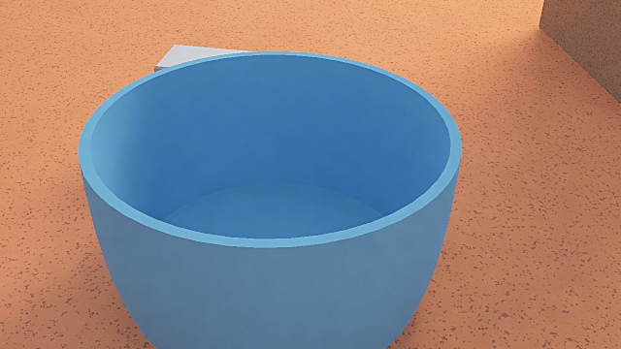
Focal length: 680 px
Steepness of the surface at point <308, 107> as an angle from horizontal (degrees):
88
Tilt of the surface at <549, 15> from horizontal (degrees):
90
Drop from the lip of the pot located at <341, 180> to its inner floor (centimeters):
6
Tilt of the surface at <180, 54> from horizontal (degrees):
0
